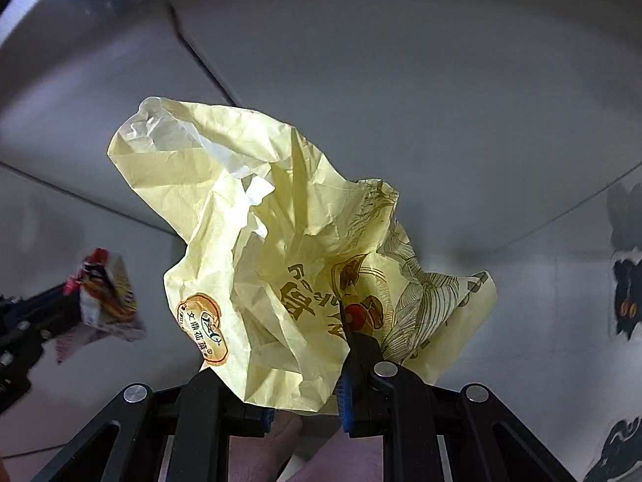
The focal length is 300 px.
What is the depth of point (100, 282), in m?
0.139
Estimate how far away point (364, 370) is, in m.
0.081
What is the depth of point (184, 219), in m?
0.085
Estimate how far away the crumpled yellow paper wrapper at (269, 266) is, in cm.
8.5
